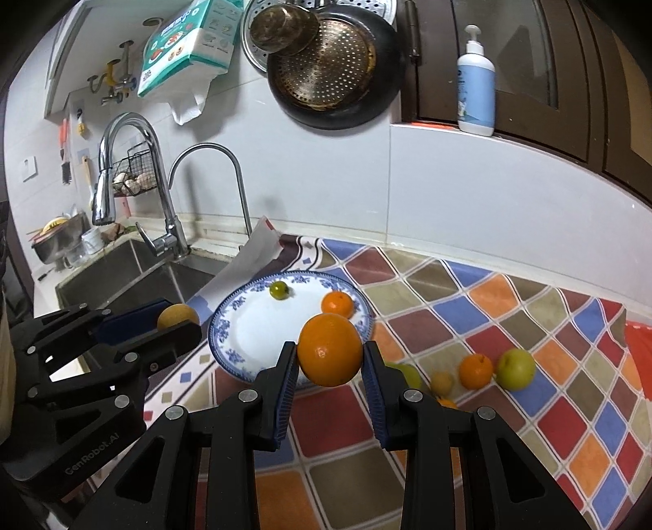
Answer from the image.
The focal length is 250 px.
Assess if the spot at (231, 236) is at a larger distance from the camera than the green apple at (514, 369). Yes
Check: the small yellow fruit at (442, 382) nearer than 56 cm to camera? Yes
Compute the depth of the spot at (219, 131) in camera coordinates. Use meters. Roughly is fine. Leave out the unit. 0.44
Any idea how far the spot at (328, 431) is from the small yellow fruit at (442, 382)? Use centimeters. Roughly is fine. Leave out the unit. 12
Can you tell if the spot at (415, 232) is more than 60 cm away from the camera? No
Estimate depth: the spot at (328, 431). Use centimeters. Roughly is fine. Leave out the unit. 21
